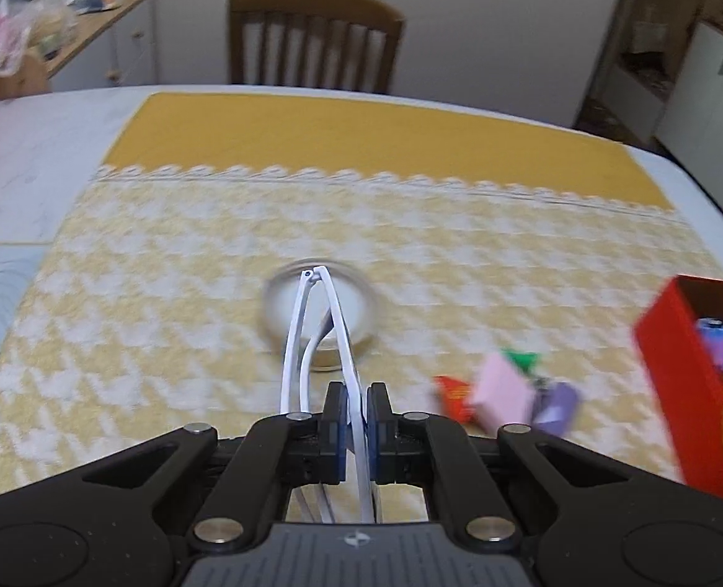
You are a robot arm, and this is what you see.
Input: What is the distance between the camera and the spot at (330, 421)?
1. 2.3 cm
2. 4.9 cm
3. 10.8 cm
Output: 3
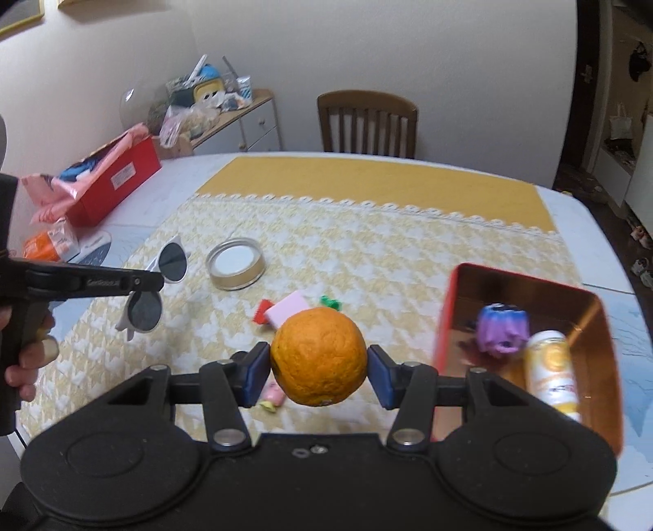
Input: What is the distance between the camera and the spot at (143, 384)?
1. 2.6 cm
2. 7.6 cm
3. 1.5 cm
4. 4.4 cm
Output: 2
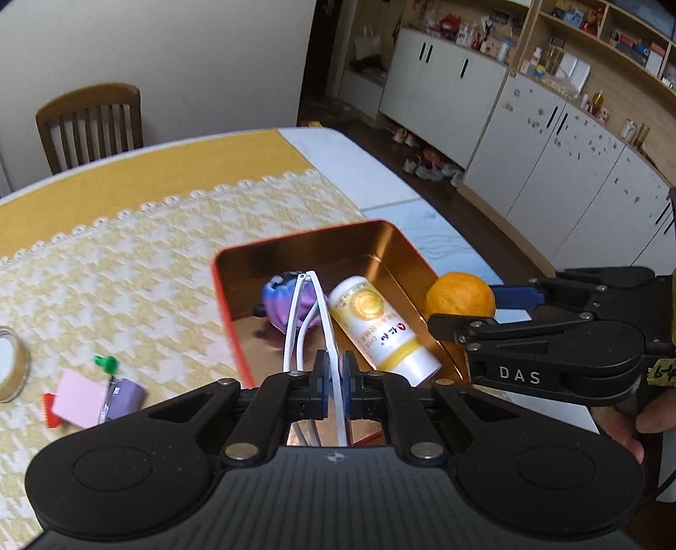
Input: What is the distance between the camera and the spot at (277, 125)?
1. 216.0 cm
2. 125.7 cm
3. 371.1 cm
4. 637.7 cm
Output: 2
